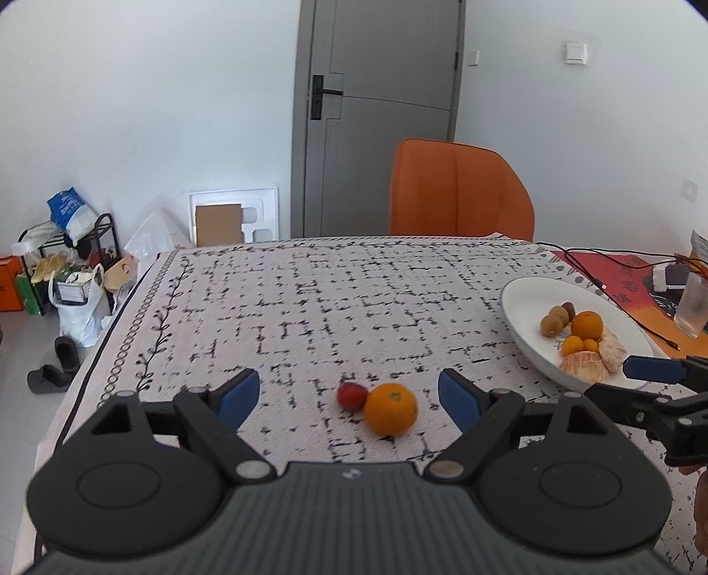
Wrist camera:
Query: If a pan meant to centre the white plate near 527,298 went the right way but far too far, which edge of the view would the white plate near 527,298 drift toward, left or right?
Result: left
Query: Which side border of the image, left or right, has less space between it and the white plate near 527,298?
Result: right
